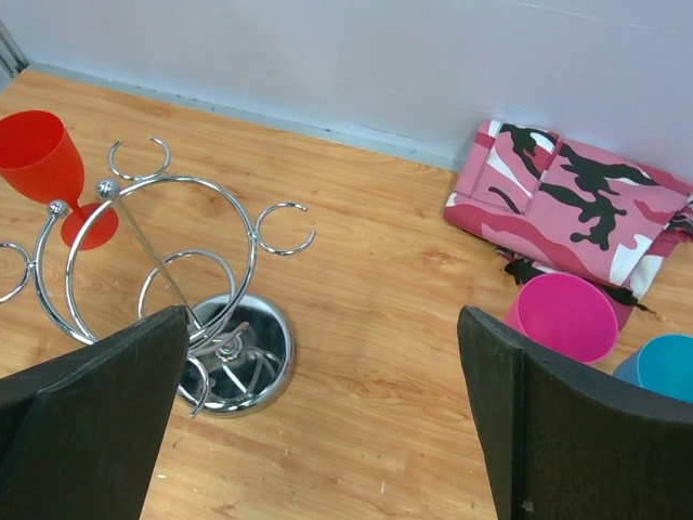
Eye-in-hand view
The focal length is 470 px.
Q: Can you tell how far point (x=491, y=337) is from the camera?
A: 118 mm.
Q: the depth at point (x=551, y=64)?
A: 540 mm.
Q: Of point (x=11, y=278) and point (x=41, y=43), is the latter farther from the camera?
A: Yes.
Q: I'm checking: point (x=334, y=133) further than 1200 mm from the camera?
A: No.
